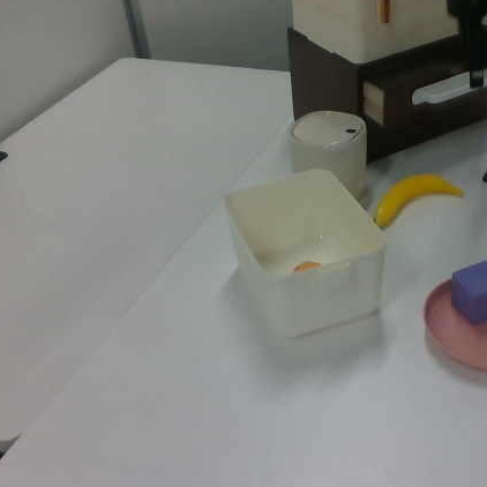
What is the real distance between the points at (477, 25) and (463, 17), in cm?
2.5
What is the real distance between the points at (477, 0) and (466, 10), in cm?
2.1
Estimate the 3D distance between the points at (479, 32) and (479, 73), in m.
0.069
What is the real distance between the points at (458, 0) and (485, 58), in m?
0.096
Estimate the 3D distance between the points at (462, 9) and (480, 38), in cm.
5.3
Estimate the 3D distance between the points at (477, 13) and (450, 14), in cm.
4.3
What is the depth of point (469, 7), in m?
1.070
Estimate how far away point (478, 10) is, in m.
1.073
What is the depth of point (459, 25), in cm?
113.8
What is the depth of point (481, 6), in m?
1.069
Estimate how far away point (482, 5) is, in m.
1.069
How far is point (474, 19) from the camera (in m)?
1.081
